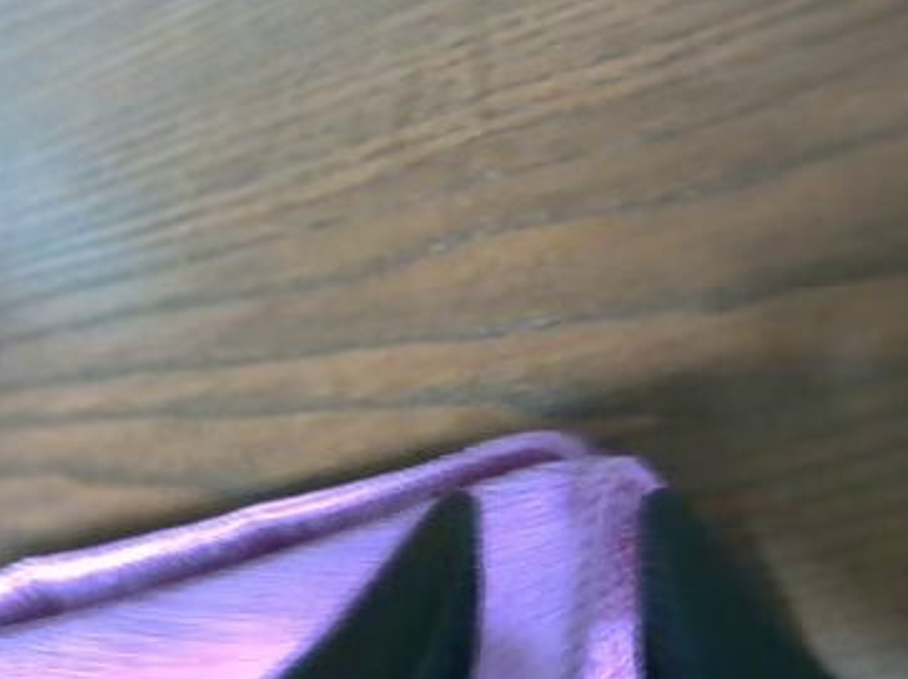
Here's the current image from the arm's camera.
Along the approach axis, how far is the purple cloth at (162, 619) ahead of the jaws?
0.053m forward.

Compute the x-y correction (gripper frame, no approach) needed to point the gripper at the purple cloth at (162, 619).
0.084m left, 0.073m down.

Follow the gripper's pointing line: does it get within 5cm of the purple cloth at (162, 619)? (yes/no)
No

